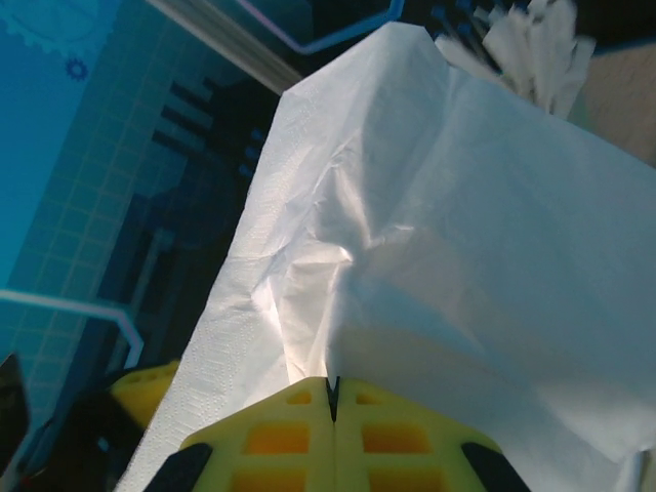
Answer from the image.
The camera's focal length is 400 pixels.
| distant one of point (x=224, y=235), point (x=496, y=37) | point (x=224, y=235) |
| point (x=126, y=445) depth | 0.249 m |
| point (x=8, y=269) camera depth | 0.538 m |
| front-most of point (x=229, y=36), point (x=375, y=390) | point (x=375, y=390) |
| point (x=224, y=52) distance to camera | 0.699 m |
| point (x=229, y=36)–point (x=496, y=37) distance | 0.492 m |
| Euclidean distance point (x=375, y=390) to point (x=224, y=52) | 0.747 m |
